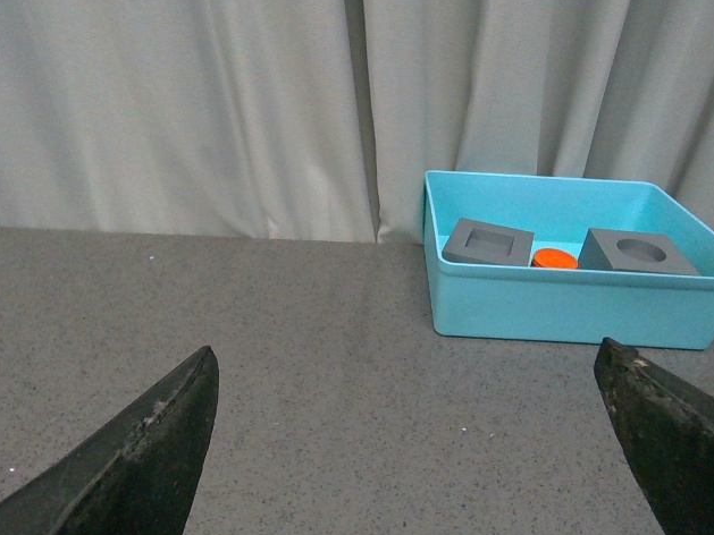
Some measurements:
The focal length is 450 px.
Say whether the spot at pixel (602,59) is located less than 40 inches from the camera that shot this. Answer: yes
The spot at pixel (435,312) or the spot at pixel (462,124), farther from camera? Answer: spot at pixel (462,124)
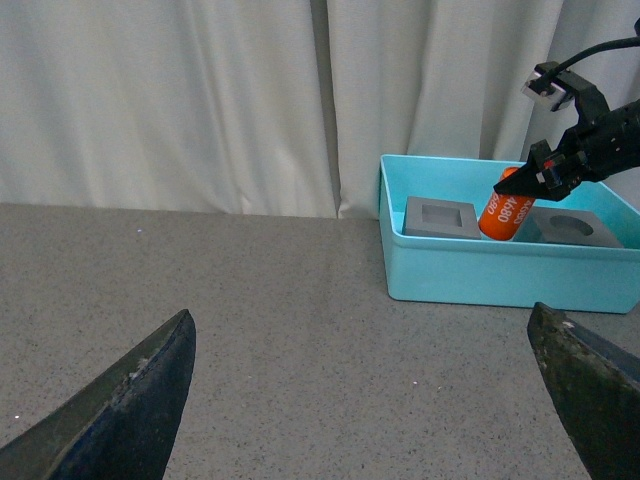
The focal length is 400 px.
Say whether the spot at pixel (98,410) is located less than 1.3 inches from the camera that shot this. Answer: no
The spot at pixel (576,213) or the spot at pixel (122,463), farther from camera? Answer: spot at pixel (576,213)
